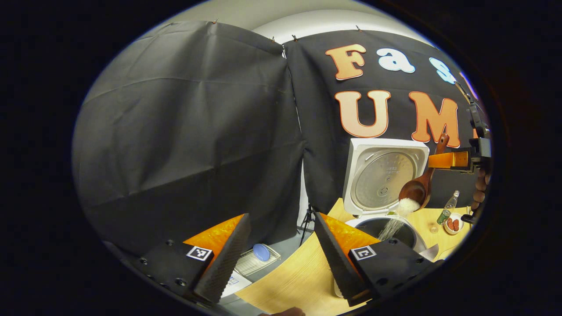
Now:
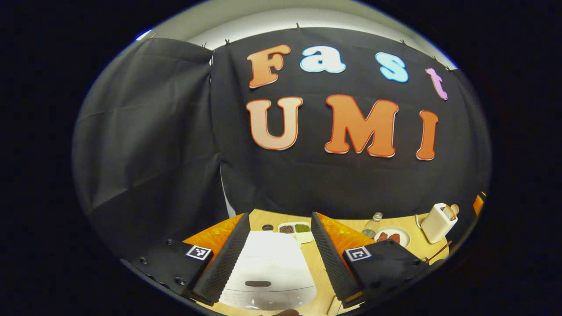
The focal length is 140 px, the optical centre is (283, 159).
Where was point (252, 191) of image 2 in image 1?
[330, 182]
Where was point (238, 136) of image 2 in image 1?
[326, 125]
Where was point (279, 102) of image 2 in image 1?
[369, 94]
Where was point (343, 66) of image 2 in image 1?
[413, 67]
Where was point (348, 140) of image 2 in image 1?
[429, 131]
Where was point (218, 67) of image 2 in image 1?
[294, 60]
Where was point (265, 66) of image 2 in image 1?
[348, 62]
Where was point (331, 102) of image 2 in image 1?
[413, 97]
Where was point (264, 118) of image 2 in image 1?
[355, 108]
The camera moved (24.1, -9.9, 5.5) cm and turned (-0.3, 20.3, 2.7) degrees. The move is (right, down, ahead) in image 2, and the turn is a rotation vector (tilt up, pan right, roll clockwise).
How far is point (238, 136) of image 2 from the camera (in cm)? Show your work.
Same point in image 1: (326, 125)
Lens distortion: too large to triangulate
Estimated depth ≈ 85.9 cm
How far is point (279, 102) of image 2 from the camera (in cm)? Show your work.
Same point in image 1: (369, 94)
Lens distortion: too large to triangulate
Estimated depth ≈ 65.1 cm
